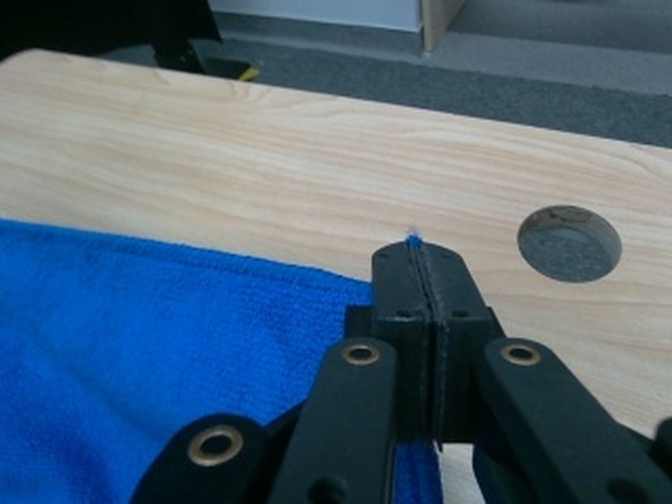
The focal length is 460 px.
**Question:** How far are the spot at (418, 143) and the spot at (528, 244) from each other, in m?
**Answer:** 0.101 m.

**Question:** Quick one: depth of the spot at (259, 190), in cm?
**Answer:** 29.3 cm.

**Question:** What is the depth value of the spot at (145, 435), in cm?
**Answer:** 18.2 cm.

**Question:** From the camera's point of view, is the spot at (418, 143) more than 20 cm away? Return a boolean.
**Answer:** True

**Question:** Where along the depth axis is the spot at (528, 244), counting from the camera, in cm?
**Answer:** 22.9 cm.

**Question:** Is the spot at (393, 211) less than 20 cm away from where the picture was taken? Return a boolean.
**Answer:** False

